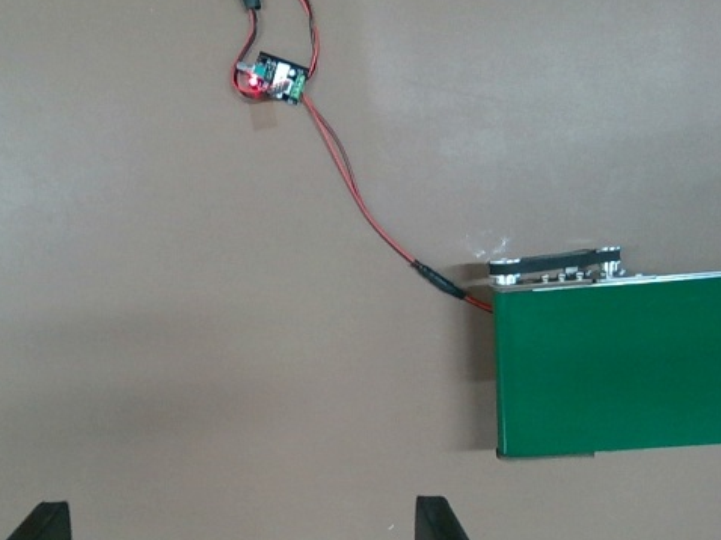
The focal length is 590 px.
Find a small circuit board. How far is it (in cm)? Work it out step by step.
Position in the image: (276, 77)
Opposite edges: (240, 65), (304, 87)
Apparent size = √((304 − 240)² + (87 − 65)²) = 68 px
Actual size ≈ 6.3 cm
Distance = focal length × actual size / apparent size = 590 × 6.3 / 68 = 54.7 cm
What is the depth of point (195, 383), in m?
0.60
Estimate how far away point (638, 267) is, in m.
0.55
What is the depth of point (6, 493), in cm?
62.7
